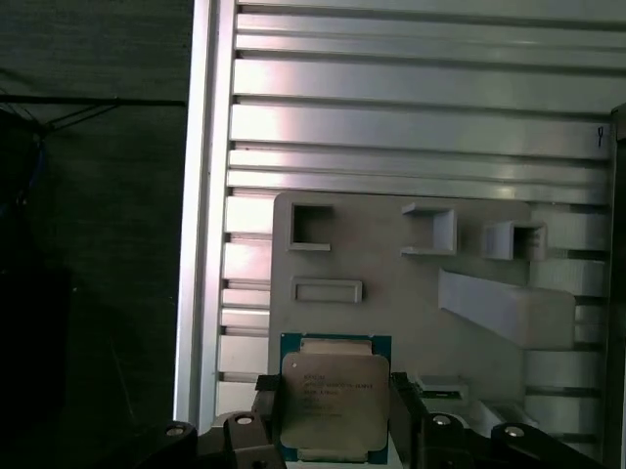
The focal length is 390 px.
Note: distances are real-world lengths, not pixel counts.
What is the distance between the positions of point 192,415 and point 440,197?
28.3 centimetres

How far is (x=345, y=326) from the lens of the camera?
0.325 meters

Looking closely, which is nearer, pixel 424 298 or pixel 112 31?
pixel 424 298

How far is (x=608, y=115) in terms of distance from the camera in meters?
0.334

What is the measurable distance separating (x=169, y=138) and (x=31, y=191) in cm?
46.2

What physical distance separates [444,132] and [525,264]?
0.132 m

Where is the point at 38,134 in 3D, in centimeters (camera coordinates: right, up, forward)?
(-77.2, 29.6, 108.8)

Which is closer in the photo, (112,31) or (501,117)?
(501,117)

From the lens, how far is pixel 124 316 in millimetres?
1176

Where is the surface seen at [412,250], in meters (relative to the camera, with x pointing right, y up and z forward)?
(0.075, -0.009, 0.289)

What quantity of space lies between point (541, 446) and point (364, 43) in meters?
0.325

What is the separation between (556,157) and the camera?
0.335m

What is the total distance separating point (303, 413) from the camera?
15.1 cm

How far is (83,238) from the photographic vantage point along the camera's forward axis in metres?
1.187

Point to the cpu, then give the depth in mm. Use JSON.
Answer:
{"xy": [333, 392], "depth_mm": 152}

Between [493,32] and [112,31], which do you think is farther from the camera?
[112,31]

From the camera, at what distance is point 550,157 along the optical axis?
13.18 inches

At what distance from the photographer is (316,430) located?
0.496ft
